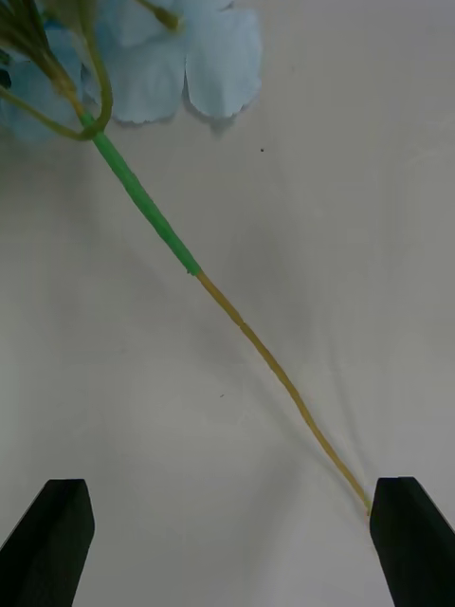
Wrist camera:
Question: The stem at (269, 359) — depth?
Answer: 0.144 metres.

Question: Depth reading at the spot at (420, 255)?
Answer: 0.133 metres.

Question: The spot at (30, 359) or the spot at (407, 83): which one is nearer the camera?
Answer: The spot at (407, 83).

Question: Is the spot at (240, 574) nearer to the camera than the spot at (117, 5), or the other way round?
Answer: The spot at (117, 5).

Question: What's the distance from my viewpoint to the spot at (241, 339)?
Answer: 0.143 metres.

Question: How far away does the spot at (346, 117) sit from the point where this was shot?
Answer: 0.128 metres.

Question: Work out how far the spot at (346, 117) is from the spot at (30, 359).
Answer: 0.151 metres.

